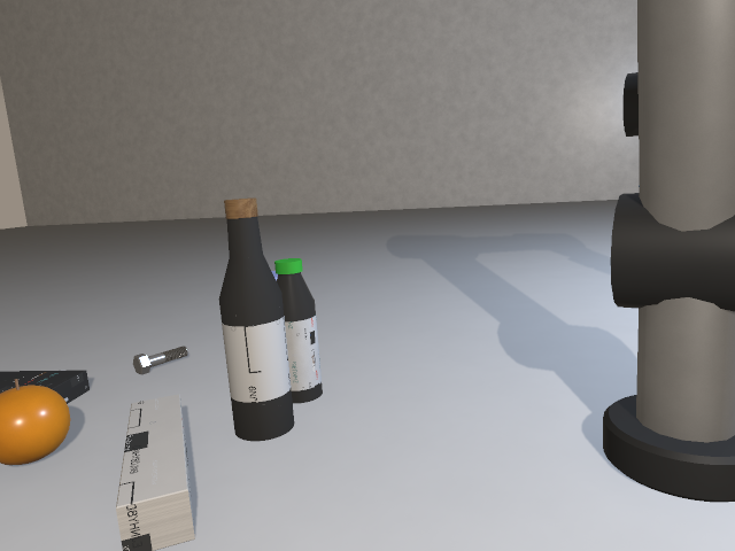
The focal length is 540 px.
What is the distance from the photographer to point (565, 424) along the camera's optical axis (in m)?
0.510

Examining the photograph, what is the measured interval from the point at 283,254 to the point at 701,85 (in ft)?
5.311

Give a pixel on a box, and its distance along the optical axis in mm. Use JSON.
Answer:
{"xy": [155, 478], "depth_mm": 389}

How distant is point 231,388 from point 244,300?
93 millimetres

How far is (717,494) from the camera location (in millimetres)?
375

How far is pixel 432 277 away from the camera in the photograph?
1274 millimetres

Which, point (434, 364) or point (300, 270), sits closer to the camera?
point (300, 270)

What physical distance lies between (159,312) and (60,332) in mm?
179

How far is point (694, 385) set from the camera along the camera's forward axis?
390 mm

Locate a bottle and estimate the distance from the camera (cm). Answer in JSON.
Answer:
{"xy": [254, 332], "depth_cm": 49.8}

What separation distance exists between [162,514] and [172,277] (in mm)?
1249

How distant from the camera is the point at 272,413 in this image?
1.694ft

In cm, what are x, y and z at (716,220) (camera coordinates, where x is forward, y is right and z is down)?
(35.9, 23.4, -3.7)

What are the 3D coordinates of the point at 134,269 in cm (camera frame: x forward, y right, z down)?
(174.9, -75.9, -2.1)

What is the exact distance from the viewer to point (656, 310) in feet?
1.311

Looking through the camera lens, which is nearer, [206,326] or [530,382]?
[530,382]

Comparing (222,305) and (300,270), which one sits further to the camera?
(300,270)

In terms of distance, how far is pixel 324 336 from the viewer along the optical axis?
2.781 ft

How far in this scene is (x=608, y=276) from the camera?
115.5cm

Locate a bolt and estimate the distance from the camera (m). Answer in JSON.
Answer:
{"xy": [154, 361], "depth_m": 0.739}
